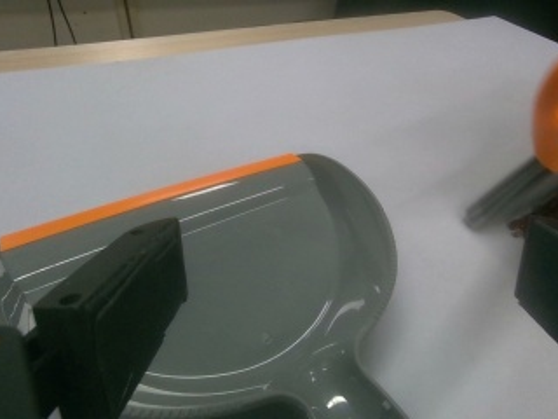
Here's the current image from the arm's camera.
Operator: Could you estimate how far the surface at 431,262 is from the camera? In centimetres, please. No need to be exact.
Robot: 21 cm
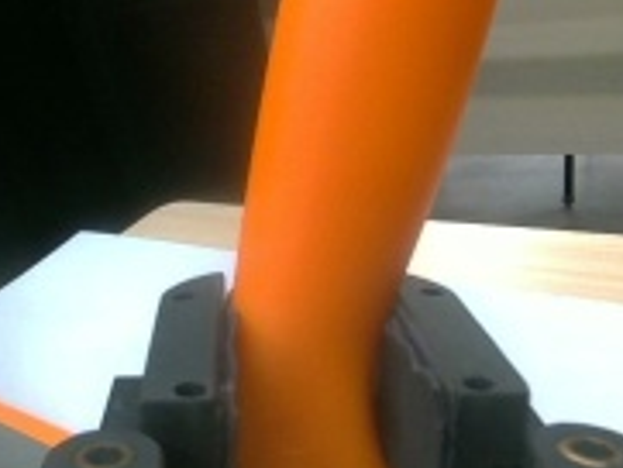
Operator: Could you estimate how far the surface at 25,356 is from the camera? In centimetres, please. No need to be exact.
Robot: 46 cm
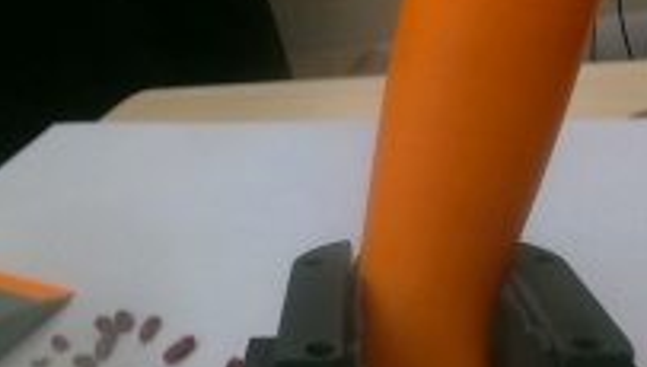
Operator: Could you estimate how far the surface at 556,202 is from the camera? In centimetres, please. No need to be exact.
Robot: 33 cm
